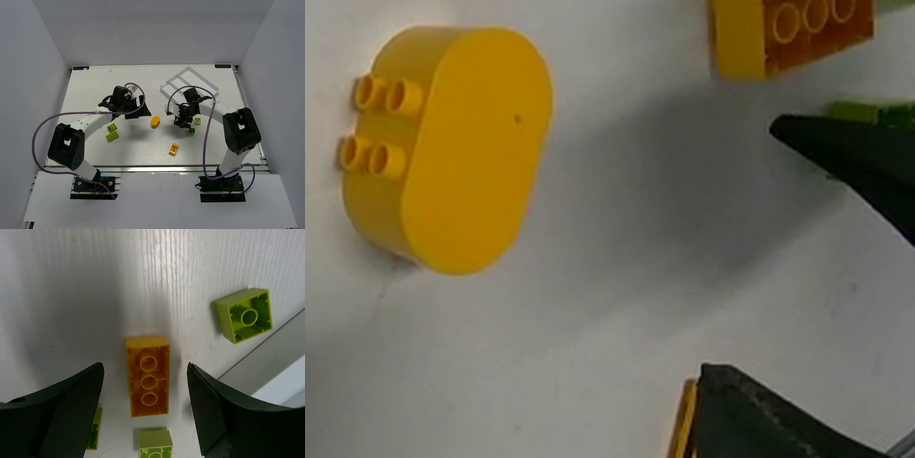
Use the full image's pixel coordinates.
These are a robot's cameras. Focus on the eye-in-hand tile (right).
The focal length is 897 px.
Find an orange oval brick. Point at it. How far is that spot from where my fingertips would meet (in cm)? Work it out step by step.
Where the fingertips would meet: at (451, 382), depth: about 14.9 cm
Orange oval brick: at (449, 149), depth: about 22.0 cm
Forward = object depth - fingertip depth = 22.0 - 14.9 = 7.1 cm
Right of the fingertips: about -0.3 cm
Down from the fingertips: about -4.9 cm
Distance = sqrt(forward^2 + right^2 + down^2) = sqrt(7.1^2 + (-0.3)^2 + (-4.9)^2) = 8.6 cm
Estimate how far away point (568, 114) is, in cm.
28.0
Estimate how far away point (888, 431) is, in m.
0.45
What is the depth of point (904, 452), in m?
0.47
